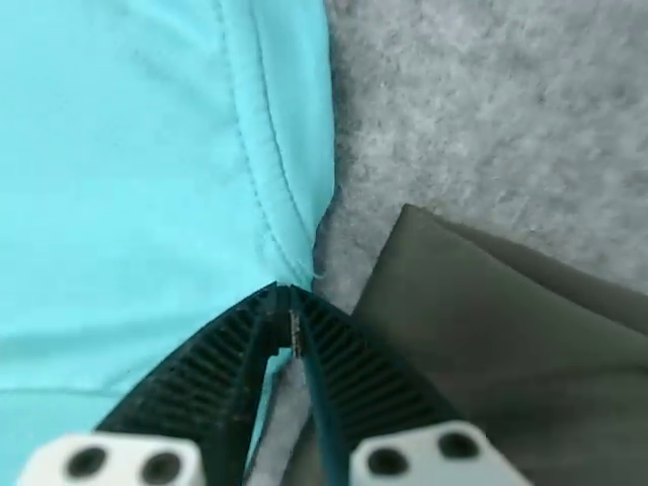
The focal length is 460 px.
Question: Estimate how far from the lens the surface at (114, 74) is. Tell me briefly.
Answer: It's 12.0 centimeters away.

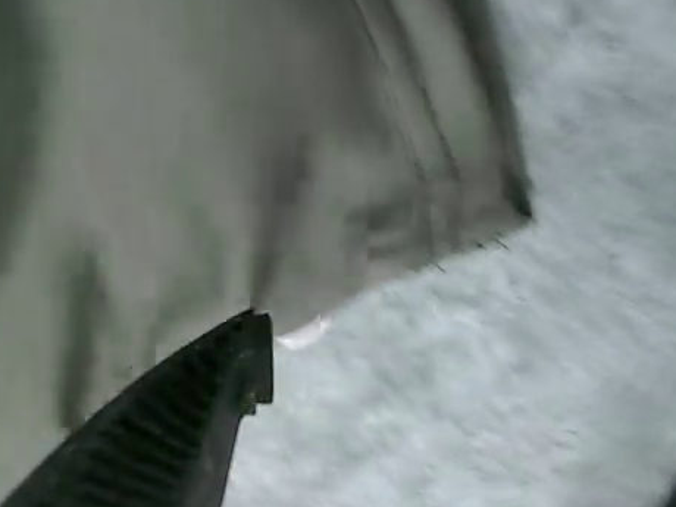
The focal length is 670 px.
Question: Estimate how far from the lens the surface at (272, 288) is. Tell me briefly.
Answer: It's 17.7 centimeters away.

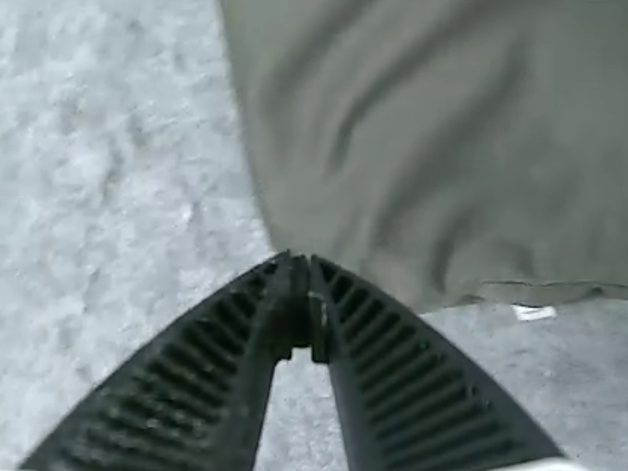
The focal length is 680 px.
Question: Estimate how far from the lens the surface at (562, 41) is. Tell me briefly.
Answer: It's 24.0 centimeters away.

